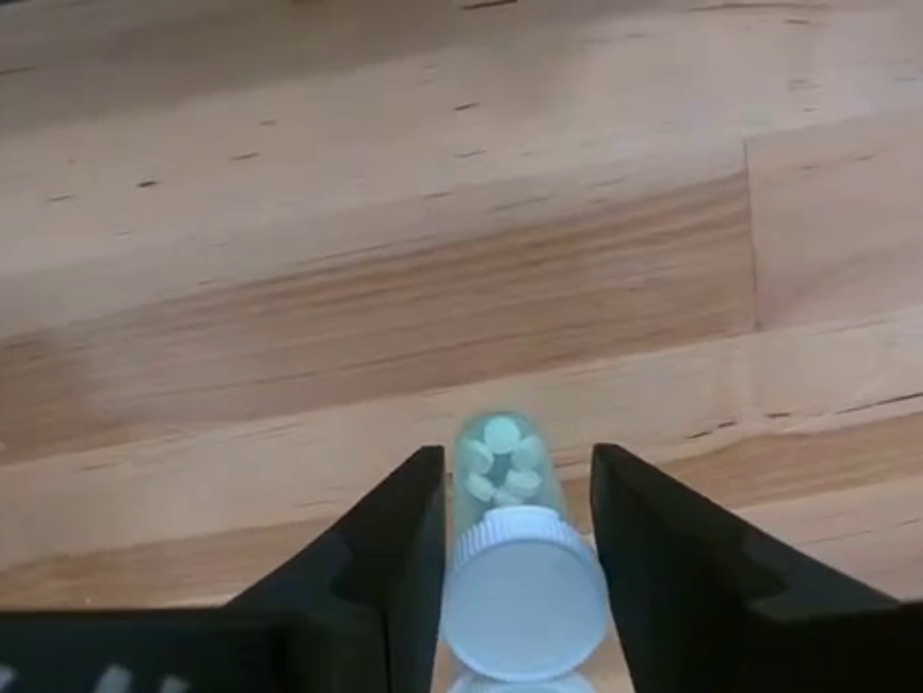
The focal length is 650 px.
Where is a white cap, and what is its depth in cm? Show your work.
Pixel: (525, 591)
Edges: (524, 505), (524, 679)
Size in pixels = 679 - 505 = 174 px
Real size ≈ 2.7 cm
Depth = focal length * real size / size in pixels = 650 * 2.7 / 174 = 10.1 cm
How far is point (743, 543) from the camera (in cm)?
6.9
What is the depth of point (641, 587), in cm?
8.1
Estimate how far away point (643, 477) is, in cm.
9.0
